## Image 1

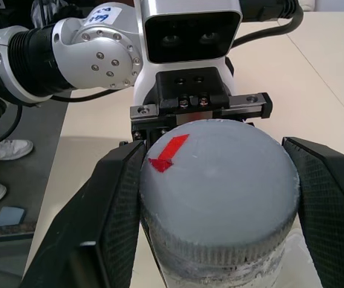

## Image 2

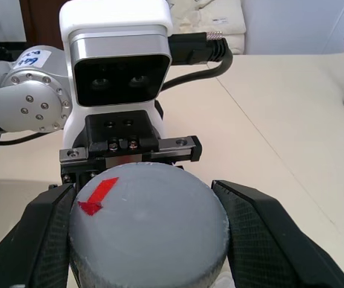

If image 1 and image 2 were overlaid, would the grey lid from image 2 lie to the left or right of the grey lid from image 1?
left
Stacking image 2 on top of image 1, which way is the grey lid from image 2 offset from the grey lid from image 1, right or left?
left
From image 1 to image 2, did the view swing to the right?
yes
